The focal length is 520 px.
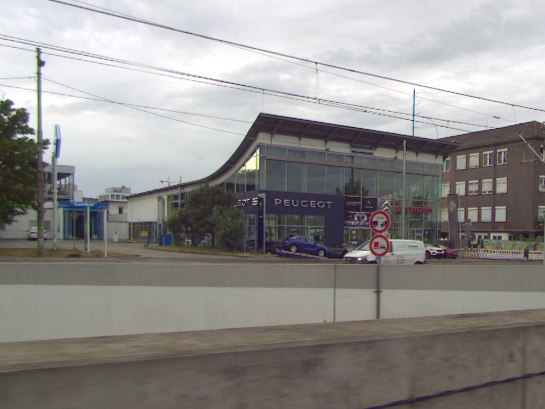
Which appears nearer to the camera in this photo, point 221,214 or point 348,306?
point 348,306

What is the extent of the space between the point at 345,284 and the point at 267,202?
3419cm

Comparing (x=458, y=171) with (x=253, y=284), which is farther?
(x=458, y=171)

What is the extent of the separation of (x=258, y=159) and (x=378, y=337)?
1364 inches

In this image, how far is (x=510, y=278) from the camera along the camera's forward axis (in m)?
16.5

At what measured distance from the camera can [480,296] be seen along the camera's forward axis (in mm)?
15796

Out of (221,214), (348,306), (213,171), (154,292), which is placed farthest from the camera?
(213,171)

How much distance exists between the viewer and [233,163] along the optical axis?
51.6 metres

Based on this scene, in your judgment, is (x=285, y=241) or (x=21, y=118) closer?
(x=21, y=118)

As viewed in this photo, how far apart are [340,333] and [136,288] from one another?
213 inches

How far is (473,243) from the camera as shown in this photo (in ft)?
190

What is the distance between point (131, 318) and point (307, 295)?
14.1 feet

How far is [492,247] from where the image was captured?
56.3 meters

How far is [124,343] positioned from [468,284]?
33.7 feet

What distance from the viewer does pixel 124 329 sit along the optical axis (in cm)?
1086

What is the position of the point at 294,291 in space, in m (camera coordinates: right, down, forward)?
(0.54, 2.07, 12.72)

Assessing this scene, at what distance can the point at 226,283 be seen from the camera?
39.2 ft

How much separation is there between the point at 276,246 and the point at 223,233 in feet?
16.6

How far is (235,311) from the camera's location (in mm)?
11985

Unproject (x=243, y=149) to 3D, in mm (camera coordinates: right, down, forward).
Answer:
(-2652, -4922, 49672)

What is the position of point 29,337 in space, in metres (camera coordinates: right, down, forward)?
(-4.63, 2.46, 10.04)

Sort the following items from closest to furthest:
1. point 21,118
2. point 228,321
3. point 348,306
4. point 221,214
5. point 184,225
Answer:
point 228,321, point 348,306, point 21,118, point 221,214, point 184,225

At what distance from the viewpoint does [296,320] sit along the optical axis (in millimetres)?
12720
